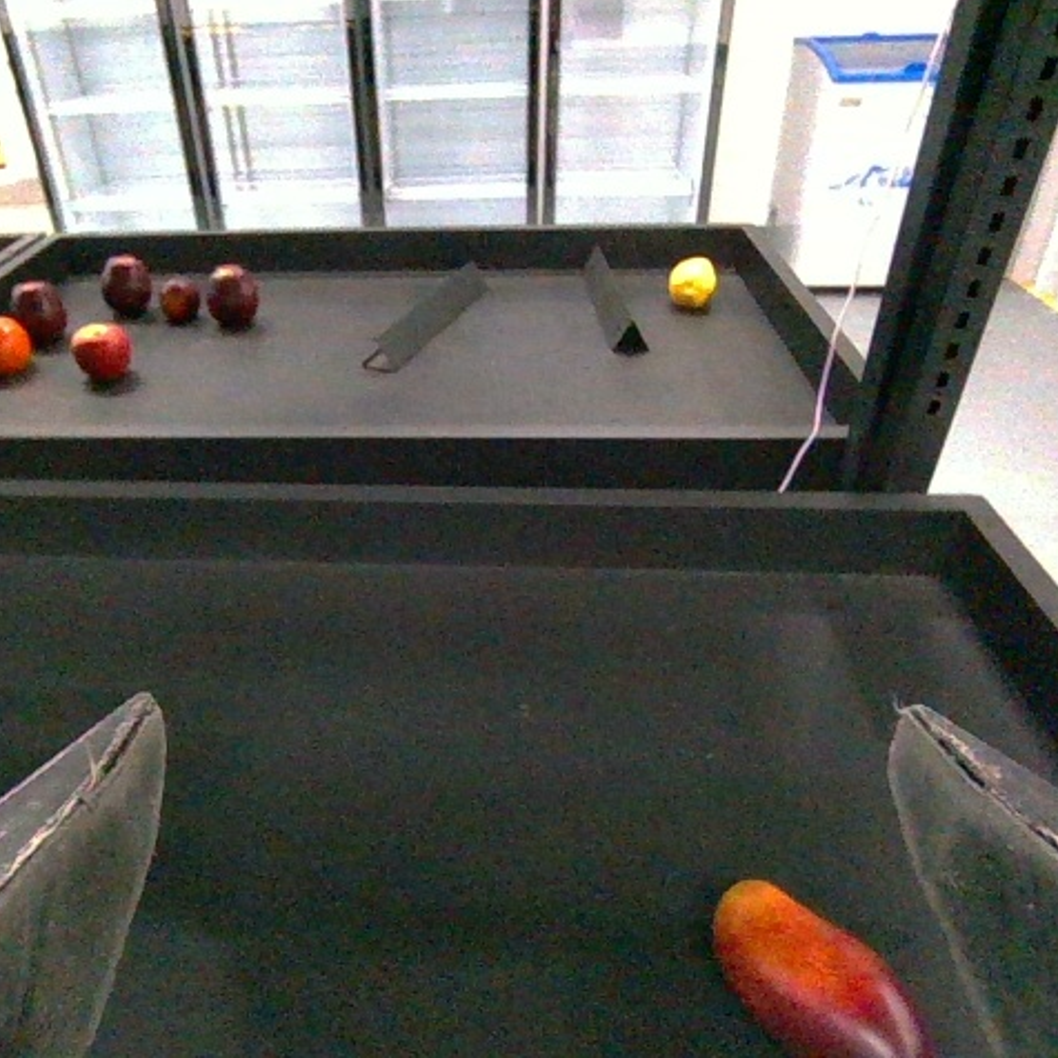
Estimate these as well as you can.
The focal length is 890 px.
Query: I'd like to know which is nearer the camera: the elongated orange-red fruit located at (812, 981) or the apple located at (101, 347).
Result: the elongated orange-red fruit
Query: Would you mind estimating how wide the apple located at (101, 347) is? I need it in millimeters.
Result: 75 mm
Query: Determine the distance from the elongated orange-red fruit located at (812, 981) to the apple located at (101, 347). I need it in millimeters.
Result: 1067 mm
